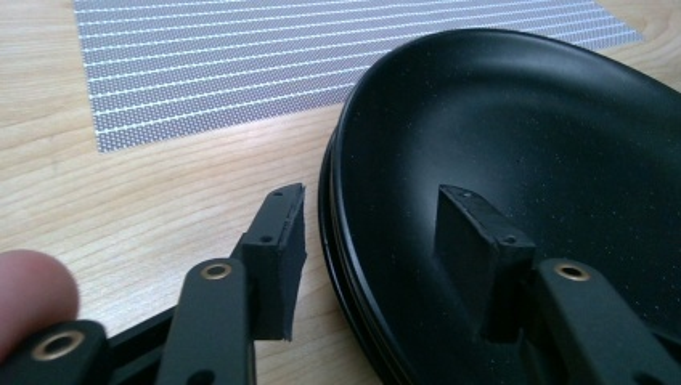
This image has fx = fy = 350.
<question>What is the depth value of the spot at (456, 260)? Give it in inches. Tell me briefly.</question>
<answer>Somewhere near 3.5 inches.</answer>
<question>Distance from the grey-and-white striped placemat at pixel (241, 55) to the spot at (522, 246)? Give it in inches. Answer in a sentence.</question>
<answer>That's roughly 7.7 inches.</answer>
<question>Say the depth of the spot at (546, 191). Give it in inches. Answer in a sentence.</question>
<answer>That's 6.7 inches.</answer>
<question>Find the depth of the grey-and-white striped placemat at pixel (241, 55). Give it in inches. Answer in a sentence.</question>
<answer>The depth is 8.3 inches.</answer>
<question>Is the spot at (286, 291) less than 4 inches away from where the picture was taken? Reply YES or NO.</question>
<answer>YES.</answer>
<question>Would you say the spot at (490, 228) or the spot at (328, 106) is farther from the camera? Answer in a sentence.</question>
<answer>That's the spot at (328, 106).</answer>
<question>How much is the distance from the spot at (286, 291) to the spot at (328, 106)? Give it in inches. Tell me briefly.</question>
<answer>roughly 5.6 inches</answer>
<question>Are the camera and the spot at (522, 246) less than 3.7 inches apart? Reply YES or NO.</question>
<answer>YES.</answer>
